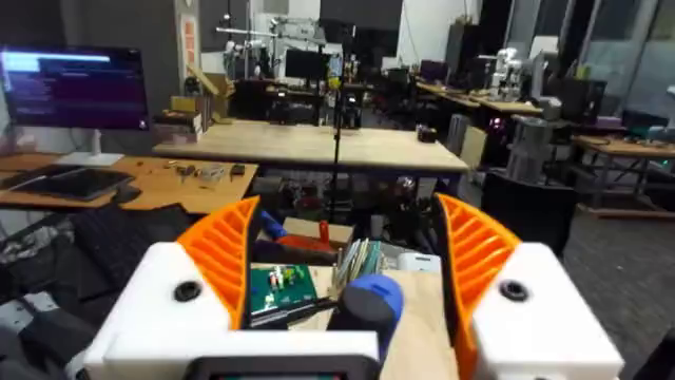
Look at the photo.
Could you check if pixel 600,114 is closer to the camera than 2 m? Answer yes or no. no
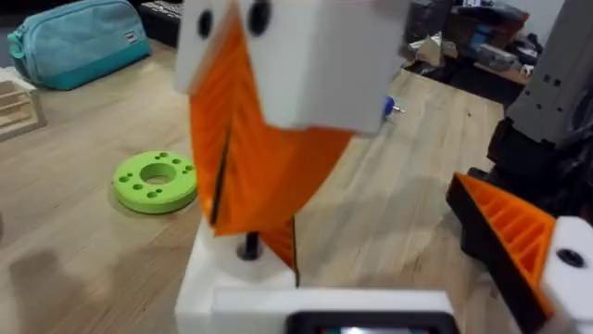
Could you check if pixel 356,84 is closer to the camera than 0.2 m? Answer yes or no. yes
